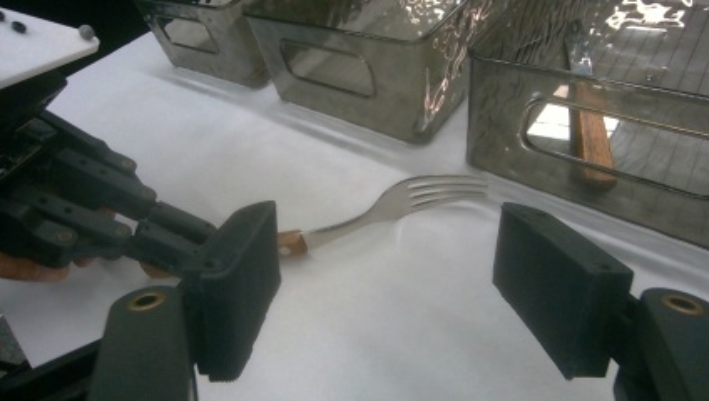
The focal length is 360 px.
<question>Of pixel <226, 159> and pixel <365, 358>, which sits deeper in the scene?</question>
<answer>Pixel <226, 159>.</answer>
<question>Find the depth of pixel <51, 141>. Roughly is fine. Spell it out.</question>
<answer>Eighteen centimetres.</answer>
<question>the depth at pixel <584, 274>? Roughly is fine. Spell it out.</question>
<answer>Seven centimetres.</answer>
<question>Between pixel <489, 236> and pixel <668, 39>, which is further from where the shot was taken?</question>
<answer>Pixel <668, 39>.</answer>
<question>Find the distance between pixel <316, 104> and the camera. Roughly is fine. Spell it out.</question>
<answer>Twenty-nine centimetres.</answer>
